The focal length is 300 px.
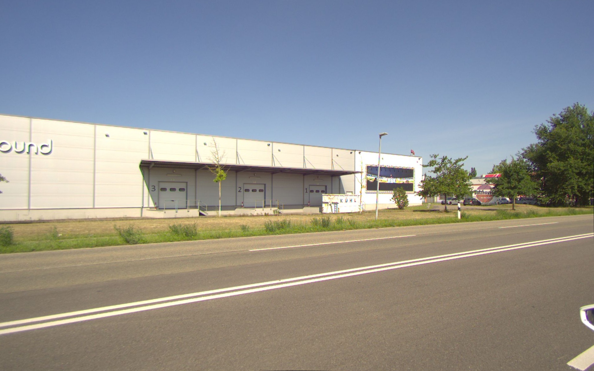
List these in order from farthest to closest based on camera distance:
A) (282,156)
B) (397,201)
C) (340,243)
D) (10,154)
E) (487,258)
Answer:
(397,201)
(282,156)
(10,154)
(340,243)
(487,258)

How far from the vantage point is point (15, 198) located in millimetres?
28000

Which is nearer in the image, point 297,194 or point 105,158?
point 105,158

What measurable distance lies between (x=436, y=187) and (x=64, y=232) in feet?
97.8

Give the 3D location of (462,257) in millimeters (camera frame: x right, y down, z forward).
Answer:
(3581, 1464, 6671)

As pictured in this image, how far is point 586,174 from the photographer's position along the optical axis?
4648cm

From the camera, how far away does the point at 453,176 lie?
108 ft

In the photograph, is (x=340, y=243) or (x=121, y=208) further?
(x=121, y=208)

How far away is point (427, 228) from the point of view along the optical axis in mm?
13036

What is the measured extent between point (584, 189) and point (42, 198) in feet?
234

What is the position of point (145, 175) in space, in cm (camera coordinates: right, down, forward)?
(-1692, -135, 3344)

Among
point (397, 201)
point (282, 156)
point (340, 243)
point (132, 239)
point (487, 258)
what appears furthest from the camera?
point (397, 201)

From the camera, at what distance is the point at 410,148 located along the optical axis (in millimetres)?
55760

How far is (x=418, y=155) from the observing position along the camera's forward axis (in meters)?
56.5

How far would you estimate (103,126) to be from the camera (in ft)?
103

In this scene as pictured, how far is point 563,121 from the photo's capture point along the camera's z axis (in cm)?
4995

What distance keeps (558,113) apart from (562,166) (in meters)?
9.83

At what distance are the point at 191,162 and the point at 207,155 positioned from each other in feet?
12.7

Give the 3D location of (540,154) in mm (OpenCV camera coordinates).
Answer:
(41446, -5507, 52251)

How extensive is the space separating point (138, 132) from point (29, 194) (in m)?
11.0

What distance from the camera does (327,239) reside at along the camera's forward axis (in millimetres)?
9661

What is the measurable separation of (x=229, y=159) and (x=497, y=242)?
33319mm

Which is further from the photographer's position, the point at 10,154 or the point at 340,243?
the point at 10,154
